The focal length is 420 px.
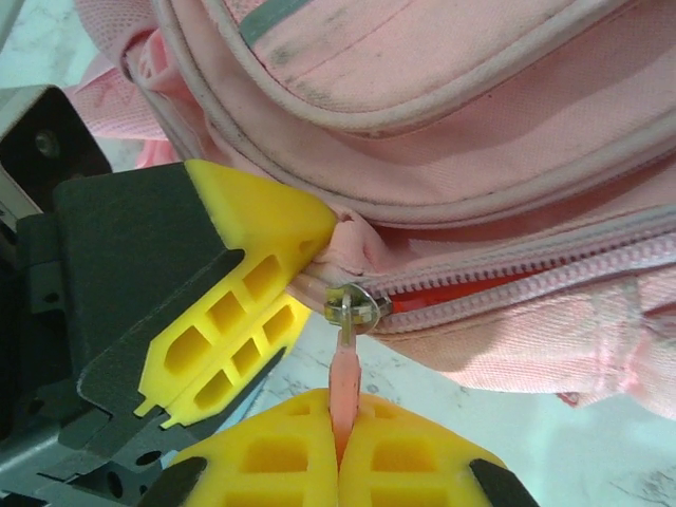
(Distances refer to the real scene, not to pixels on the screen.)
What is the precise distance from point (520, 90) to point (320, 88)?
5.2 centimetres

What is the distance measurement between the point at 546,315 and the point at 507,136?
0.05 meters

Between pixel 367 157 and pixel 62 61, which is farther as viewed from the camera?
pixel 62 61

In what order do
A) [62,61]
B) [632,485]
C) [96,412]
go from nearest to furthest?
[96,412], [632,485], [62,61]

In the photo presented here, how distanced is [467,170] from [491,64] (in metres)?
0.03

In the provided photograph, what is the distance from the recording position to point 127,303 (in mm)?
77

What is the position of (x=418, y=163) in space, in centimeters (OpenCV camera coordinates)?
(2.3, -2.6, 11.6)

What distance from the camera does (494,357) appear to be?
0.332 ft

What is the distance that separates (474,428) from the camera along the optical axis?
0.17 meters

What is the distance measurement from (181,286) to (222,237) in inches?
0.53

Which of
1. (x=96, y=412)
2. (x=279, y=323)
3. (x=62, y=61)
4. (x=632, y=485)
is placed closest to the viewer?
(x=96, y=412)

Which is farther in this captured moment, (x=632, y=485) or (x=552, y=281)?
(x=632, y=485)

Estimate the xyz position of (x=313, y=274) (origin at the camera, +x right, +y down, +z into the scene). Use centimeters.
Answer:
(-0.6, 0.4, 10.7)

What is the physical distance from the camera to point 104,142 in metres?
0.30

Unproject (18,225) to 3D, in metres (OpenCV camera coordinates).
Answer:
(-0.077, -0.008, 0.099)

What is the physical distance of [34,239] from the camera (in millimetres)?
96

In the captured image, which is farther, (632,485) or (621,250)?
(632,485)

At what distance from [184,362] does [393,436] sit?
0.05 meters

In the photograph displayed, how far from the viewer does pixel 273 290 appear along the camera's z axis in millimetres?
101

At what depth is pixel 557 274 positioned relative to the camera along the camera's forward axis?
0.283 ft

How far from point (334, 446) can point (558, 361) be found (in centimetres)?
6.4

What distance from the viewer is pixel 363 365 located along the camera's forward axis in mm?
196

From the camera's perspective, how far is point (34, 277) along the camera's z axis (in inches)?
3.50
